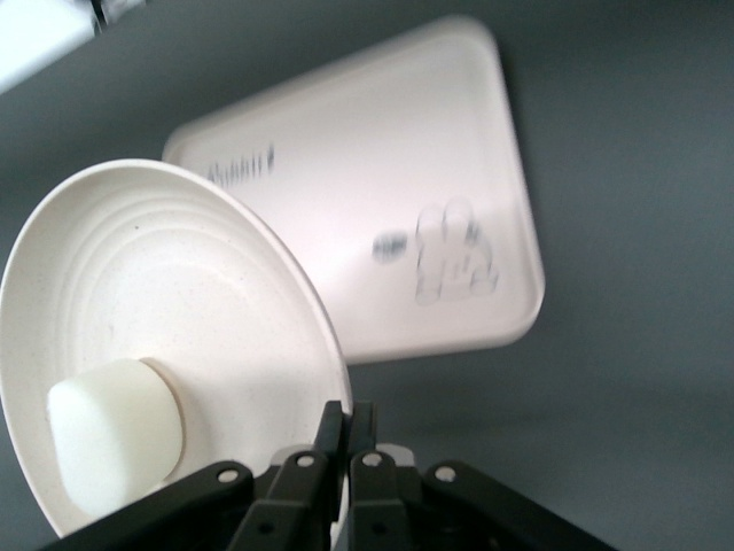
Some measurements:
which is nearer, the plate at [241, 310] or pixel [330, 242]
The plate at [241, 310], I think.
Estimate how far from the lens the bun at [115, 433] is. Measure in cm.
I'd say 17.4 centimeters.
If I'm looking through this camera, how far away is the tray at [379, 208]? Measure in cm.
Close to 33.9 centimeters.
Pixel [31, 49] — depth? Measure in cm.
Roughly 49.2 centimeters from the viewpoint.
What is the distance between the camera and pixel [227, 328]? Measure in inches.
Looks like 7.0 inches.
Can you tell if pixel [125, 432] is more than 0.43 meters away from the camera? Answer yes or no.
No
